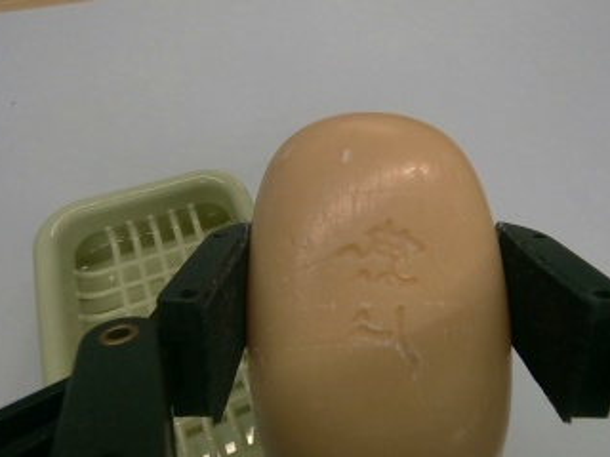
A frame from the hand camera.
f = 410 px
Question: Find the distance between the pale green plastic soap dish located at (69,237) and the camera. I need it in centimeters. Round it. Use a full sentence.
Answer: The depth of the pale green plastic soap dish located at (69,237) is 17cm.

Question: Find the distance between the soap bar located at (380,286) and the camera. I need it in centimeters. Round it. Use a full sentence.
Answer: The depth of the soap bar located at (380,286) is 7cm.

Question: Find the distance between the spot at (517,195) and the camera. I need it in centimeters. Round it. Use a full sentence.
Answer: The depth of the spot at (517,195) is 23cm.

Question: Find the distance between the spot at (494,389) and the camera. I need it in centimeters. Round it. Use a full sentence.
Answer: The depth of the spot at (494,389) is 8cm.

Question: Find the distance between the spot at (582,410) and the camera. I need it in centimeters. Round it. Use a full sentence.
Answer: The depth of the spot at (582,410) is 7cm.

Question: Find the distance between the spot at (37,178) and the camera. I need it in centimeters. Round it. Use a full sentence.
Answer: The depth of the spot at (37,178) is 21cm.

